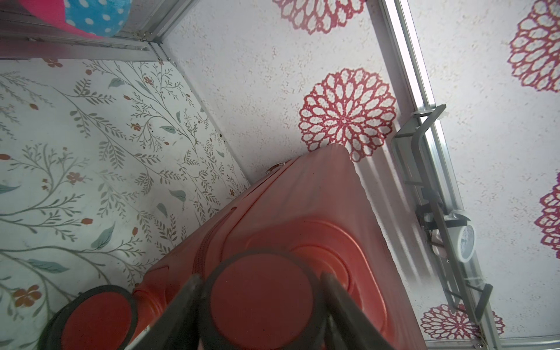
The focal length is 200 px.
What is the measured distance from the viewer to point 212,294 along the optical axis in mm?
75

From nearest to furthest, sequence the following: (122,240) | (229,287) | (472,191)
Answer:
(229,287), (122,240), (472,191)

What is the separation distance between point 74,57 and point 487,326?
1043 mm

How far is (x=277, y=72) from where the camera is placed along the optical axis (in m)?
0.425

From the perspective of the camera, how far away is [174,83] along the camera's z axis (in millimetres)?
415

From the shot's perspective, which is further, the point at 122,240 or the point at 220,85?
the point at 220,85

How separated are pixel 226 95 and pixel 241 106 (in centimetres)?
4.4

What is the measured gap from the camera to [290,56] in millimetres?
404

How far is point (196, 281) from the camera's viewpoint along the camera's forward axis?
7.8 centimetres

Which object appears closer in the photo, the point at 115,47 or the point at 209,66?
the point at 115,47

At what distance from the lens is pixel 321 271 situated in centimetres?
13.7

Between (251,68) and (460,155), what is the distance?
18.94 inches

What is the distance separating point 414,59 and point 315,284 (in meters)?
0.430

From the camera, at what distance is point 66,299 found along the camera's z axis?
0.177 m

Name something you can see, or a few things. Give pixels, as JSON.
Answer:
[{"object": "wheel", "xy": [260, 291]}]

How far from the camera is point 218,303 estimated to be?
74 mm

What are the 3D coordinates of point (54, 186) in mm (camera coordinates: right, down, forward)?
(-214, 12, 197)

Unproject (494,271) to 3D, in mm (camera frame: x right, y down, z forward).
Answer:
(577, 232, 495)
